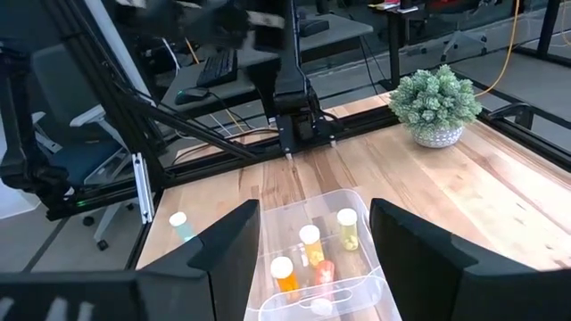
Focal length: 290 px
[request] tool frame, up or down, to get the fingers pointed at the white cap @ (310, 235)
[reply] Down.
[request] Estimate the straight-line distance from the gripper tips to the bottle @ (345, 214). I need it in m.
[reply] 0.298m.
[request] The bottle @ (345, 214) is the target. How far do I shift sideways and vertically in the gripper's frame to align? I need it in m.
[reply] Right: 0.063m and down: 0.152m.
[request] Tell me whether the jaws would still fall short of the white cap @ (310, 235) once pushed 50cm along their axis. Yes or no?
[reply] No.
